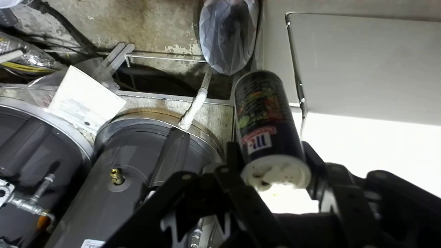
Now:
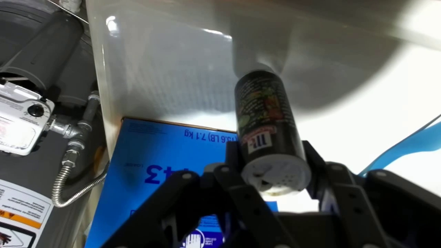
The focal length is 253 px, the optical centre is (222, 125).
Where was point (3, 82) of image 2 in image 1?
hidden
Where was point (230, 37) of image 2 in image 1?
hidden
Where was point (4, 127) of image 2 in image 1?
hidden
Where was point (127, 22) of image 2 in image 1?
hidden
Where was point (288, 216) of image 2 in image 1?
on the gripper
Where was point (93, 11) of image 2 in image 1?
hidden
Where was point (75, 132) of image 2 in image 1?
hidden
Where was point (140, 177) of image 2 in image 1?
out of view
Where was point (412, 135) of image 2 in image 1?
out of view
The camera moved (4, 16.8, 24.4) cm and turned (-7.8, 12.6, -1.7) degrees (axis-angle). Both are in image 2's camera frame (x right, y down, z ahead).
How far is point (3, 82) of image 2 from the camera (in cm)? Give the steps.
Same point in image 1: hidden, so can't triangulate
Estimated depth ≈ 44.3 cm
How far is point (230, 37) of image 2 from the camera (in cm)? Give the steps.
Same point in image 1: hidden, so can't triangulate
Estimated depth ≈ 19.3 cm
